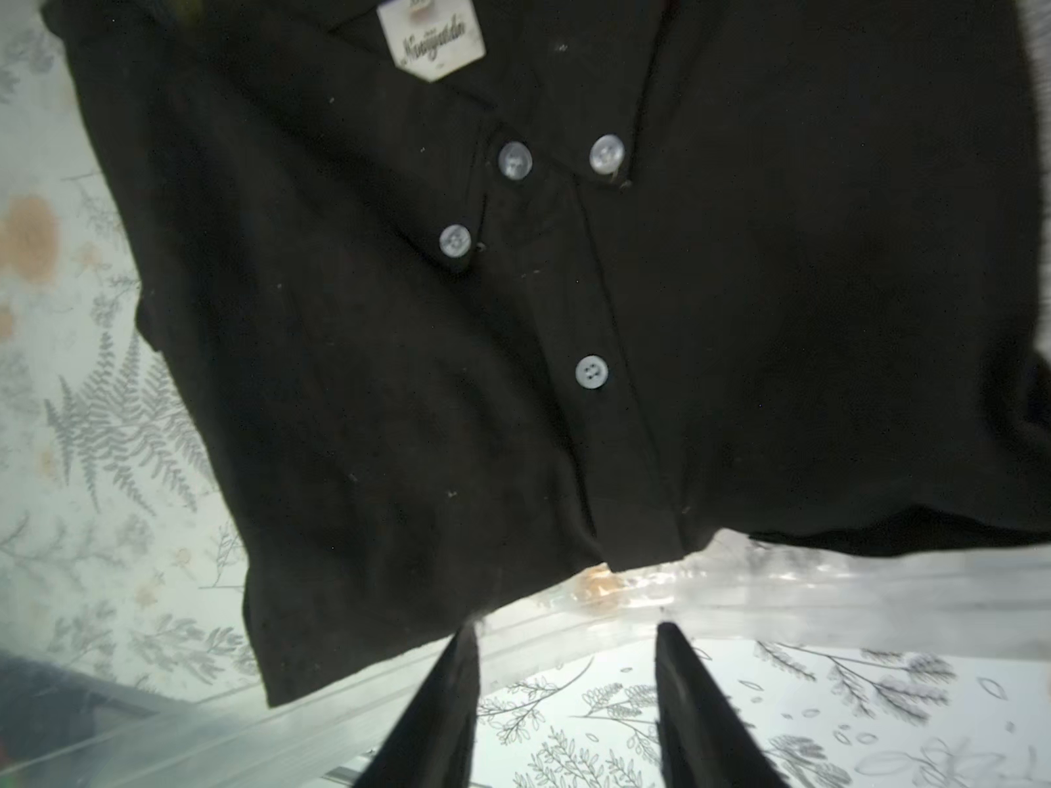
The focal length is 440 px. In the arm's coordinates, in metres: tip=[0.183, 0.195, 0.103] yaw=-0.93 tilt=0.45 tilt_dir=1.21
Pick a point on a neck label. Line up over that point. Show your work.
Neck label: at (431, 37)
Going straight down, the gripper lands at: (606, 537)
Gap right in the picture ≈ -0.061 m
Gap up in the picture ≈ 0.156 m
Picture right, in the arm's axes = (cos(yaw), sin(yaw)) = (cos(-0.93), sin(-0.93)) = (0.598, -0.802)
Picture up, in the arm's axes = (-sin(yaw), cos(yaw)) = (0.802, 0.598)
Move = gap right × picture right + gap up × picture up = -0.061 × (0.598, -0.802) + 0.156 × (0.802, 0.598) = (0.089, 0.142) m
Goal = tip + move = (0.183, 0.195) + (0.089, 0.142) = (0.272, 0.337) m
Length of the move = √(0.089² + 0.142²) = 0.168 m
Lined up before moving (within 0.02 m)? 0.168 ≥ 0.02, so no
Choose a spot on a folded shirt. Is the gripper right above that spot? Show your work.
Folded shirt: at (674, 306)
Going straight down, the gripper lands at: (606, 537)
Gap right in the picture ≈ 0.020 m
Gap up in the picture ≈ 0.074 m
Picture right, in the arm's axes = (cos(yaw), sin(yaw)) = (cos(-0.93), sin(-0.93)) = (0.598, -0.802)
Picture up, in the arm's axes = (-sin(yaw), cos(yaw)) = (0.802, 0.598)
Move = gap right × picture right + gap up × picture up = 0.020 × (0.598, -0.802) + 0.074 × (0.802, 0.598) = (0.071, 0.028) m
Goal = tip + move = (0.183, 0.195) + (0.071, 0.028) = (0.254, 0.223) m
Length of the move = √(0.071² + 0.028²) = 0.076 m
Lined up (within 0.02 m)? 0.076 ≥ 0.02, so no
